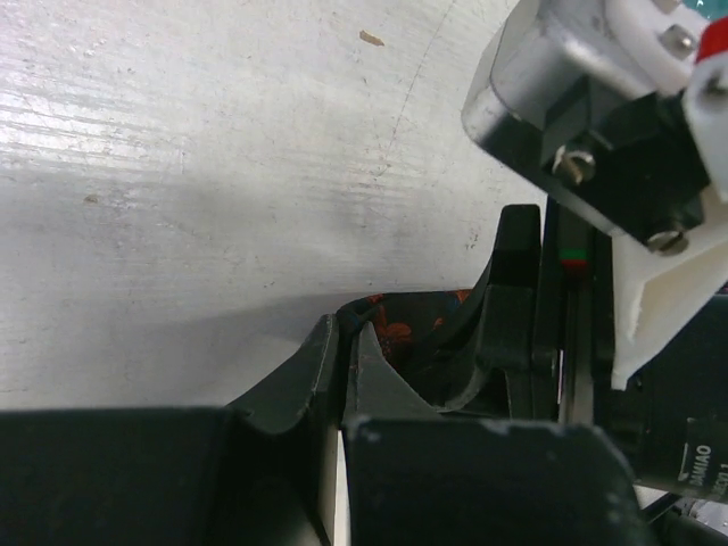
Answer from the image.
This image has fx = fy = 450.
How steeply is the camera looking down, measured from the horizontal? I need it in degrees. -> about 53 degrees
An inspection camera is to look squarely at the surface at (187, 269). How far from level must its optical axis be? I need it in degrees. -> about 90 degrees
